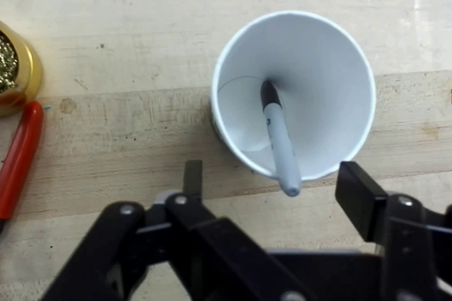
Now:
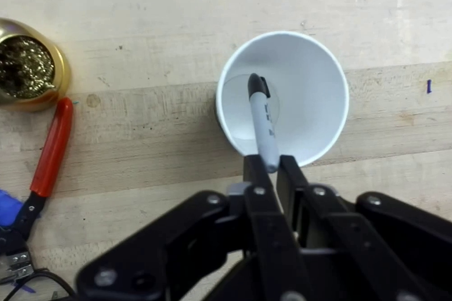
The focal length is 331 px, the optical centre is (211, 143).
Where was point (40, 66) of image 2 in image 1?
[0, 60]
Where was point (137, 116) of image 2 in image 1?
[119, 124]
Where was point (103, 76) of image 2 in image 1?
[80, 78]
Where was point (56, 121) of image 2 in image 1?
[21, 129]
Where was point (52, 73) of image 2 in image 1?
[14, 69]
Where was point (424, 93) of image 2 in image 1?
[449, 103]
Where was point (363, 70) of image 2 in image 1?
[379, 76]
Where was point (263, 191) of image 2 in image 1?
on the gripper
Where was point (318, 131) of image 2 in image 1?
[334, 138]
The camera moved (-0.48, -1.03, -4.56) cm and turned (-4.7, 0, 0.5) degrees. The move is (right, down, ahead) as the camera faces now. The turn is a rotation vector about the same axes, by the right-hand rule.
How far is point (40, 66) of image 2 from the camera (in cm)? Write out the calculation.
Same point in image 1: (0, 60)
Lens distortion: small
Corrected for the turn = (0, 60) rotated by (4.7, 0, -0.5) degrees = (-6, 32)
Shift in x = -6 - 40 = -46 px
Pixels from centre = -6 - 211 = -217 px
Depth = (focal length * move right - pixels from centre * move ahead) / shift = (331 * (-0.48) - (-217) * (-4.56)) / (-46) = (-158.88 - 989.52) / (-46) = -1148.4 / (-46) = 25.0 cm
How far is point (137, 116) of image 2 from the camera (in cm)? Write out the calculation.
Same point in image 1: (119, 124)
Lens distortion: small
Corrected for the turn = (119, 124) rotated by (4.7, 0, -0.5) degrees = (118, 97)
Shift in x = 118 - 137 = -19 px
Pixels from centre = 118 - 211 = -93 px
Depth = (focal length * move right - pixels from centre * move ahead) / shift = (331 * (-0.48) - (-93) * (-4.56)) / (-19) = (-158.88 - 424.08) / (-19) = -582.96 / (-19) = 30.7 cm
